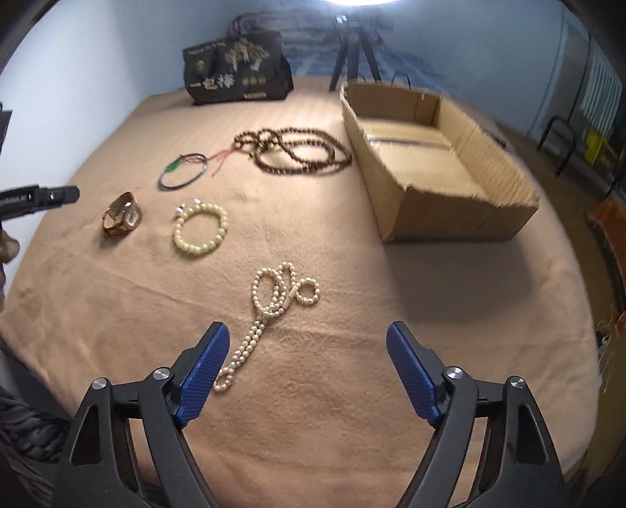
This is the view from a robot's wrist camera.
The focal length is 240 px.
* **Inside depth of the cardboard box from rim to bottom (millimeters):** 62
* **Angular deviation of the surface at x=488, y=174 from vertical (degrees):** 11
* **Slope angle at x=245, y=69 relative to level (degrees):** 75
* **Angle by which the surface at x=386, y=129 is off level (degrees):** 1
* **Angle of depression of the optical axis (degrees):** 57
